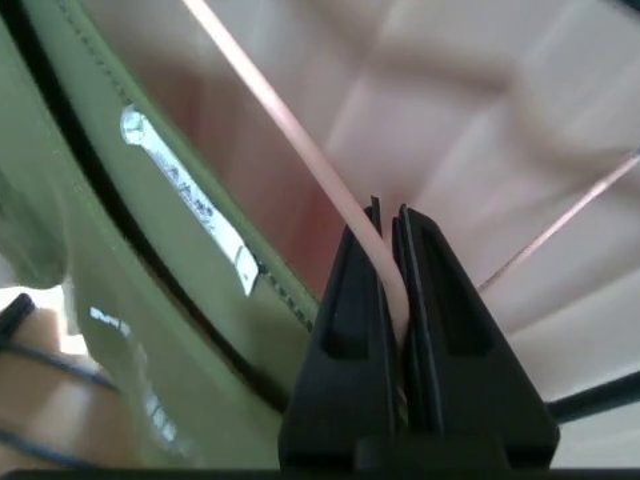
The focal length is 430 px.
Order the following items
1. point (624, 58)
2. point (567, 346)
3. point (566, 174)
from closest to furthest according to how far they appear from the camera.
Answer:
point (624, 58) < point (566, 174) < point (567, 346)

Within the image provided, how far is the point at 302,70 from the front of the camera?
40.7 cm

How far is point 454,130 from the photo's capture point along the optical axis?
0.416 meters

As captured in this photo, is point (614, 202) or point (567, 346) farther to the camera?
point (567, 346)

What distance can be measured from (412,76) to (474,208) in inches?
7.16

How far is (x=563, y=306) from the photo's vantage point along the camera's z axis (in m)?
0.605

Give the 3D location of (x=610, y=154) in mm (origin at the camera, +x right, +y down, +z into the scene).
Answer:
(275, -82, 385)

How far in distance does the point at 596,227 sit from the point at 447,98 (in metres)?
0.240

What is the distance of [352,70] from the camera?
39.0 centimetres

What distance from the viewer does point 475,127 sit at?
408 mm

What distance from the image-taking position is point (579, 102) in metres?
0.357

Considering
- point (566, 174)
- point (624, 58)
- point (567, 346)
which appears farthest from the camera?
point (567, 346)

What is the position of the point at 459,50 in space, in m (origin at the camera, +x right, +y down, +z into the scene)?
(0.116, -0.158, 0.350)

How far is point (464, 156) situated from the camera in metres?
0.438

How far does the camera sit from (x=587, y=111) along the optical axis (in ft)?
1.185

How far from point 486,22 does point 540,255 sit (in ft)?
1.030

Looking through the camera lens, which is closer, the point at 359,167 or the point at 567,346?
the point at 359,167

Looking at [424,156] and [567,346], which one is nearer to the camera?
[424,156]

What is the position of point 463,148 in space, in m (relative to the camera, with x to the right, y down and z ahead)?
(0.147, -0.093, 0.430)

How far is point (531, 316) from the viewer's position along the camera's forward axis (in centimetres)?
64.6

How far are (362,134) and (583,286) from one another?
37.5 centimetres

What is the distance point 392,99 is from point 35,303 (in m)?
0.957

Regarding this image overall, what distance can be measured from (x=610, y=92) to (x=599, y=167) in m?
0.082
